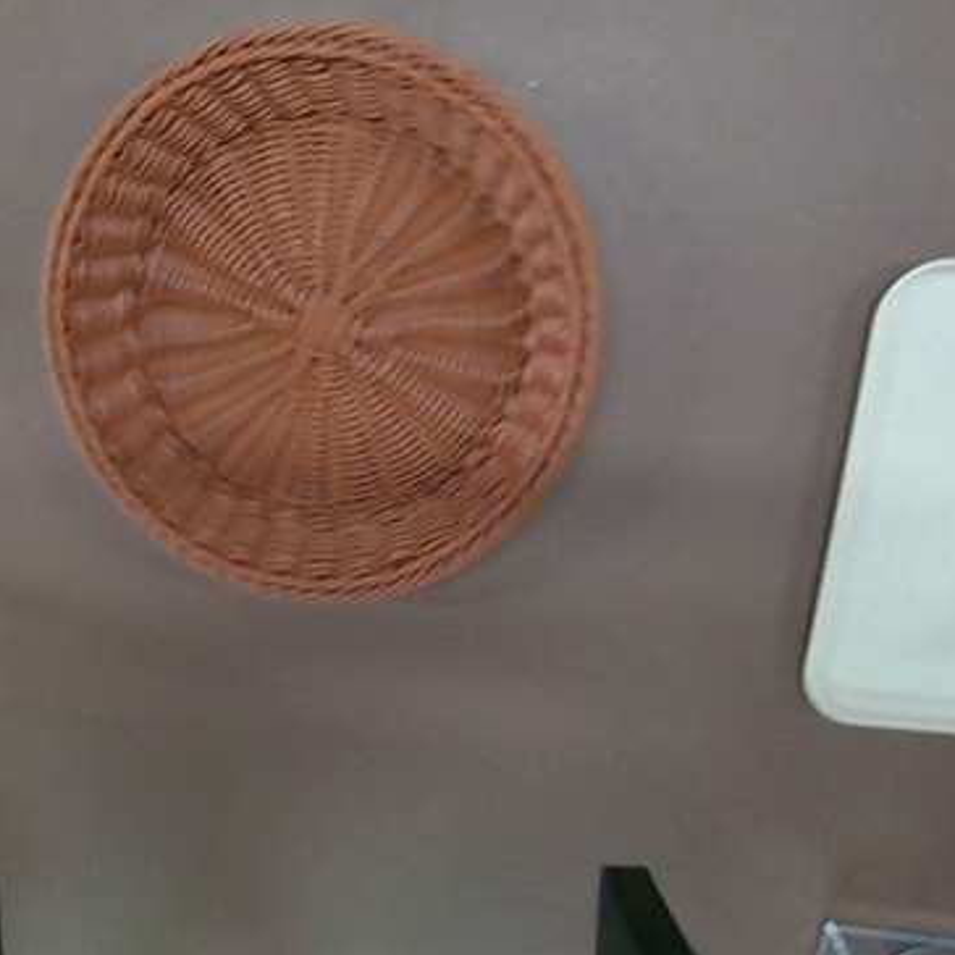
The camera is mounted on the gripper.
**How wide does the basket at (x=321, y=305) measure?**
It's about 29.1cm across.

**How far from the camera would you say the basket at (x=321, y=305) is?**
The camera is 56.2cm from the basket at (x=321, y=305).

